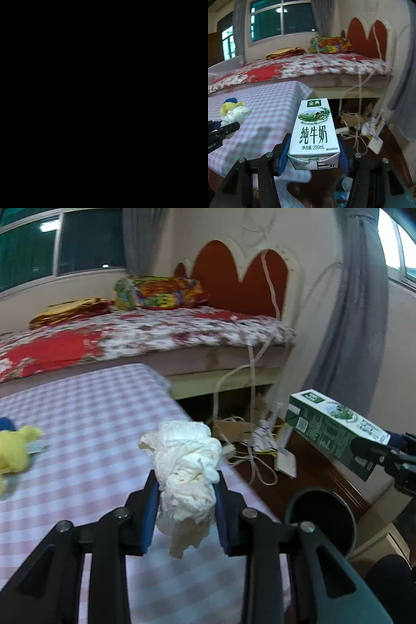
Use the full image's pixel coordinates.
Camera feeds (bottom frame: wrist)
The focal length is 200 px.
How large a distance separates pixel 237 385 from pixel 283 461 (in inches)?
15.20

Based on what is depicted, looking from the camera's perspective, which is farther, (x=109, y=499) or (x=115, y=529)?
(x=109, y=499)

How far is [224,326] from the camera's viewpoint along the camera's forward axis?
2.076 ft

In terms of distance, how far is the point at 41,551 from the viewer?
0.037 m

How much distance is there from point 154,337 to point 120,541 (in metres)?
0.531

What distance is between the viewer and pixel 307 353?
0.798 meters

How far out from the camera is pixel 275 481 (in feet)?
2.491

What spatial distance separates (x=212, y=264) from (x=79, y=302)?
0.906 m

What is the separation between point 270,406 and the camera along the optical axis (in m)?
1.047

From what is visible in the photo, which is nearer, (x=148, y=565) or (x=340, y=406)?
(x=148, y=565)

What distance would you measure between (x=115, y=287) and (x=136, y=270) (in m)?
0.432

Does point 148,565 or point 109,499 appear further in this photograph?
point 109,499

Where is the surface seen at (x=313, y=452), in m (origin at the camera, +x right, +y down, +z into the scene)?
(0.529, 0.173, 0.863)

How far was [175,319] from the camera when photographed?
27.78 inches

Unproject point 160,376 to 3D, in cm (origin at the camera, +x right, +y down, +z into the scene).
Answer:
(-13.5, -11.7, 55.5)

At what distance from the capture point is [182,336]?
1.786 feet

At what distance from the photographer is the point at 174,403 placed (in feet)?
1.089
